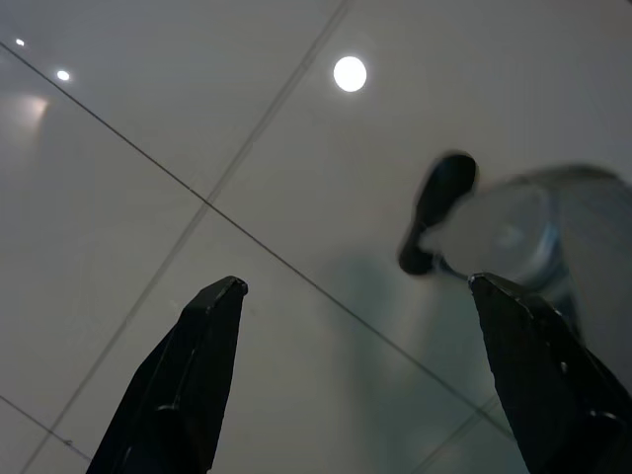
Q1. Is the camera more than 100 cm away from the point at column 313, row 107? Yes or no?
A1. no

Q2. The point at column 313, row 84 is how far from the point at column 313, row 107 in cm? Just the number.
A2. 3.0

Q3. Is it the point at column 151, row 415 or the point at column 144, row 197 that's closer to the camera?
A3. point at column 151, row 415

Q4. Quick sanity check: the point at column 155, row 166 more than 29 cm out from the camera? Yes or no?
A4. yes

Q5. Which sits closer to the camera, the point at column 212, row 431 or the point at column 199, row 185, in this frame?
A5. point at column 212, row 431

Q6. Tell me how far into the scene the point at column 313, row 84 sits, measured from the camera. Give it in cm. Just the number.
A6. 55.7

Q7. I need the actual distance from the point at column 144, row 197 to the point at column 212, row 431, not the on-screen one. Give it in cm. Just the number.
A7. 56.8

